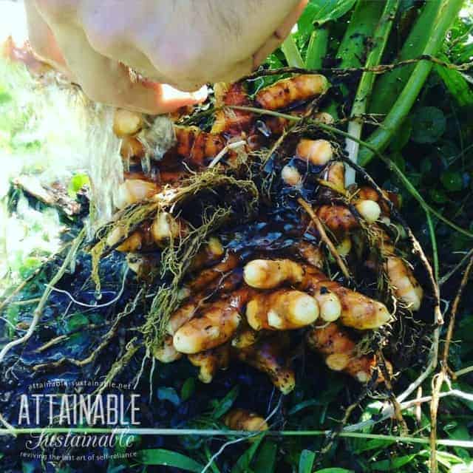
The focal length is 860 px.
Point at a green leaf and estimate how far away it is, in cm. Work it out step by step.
Pixel: (168, 460)
Opposite edges: (137, 452), (203, 467)
Apparent span = sqrt((203 - 137)^2 + (467 - 452)^2) = 68 px
Physical span ≈ 3.7 cm
Distance from the camera = focal length * physical span / apparent span = 860 * 3.7 / 68 = 46.8 cm
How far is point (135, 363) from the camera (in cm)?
50.8
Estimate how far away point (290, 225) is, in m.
0.487
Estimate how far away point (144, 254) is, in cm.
49.1
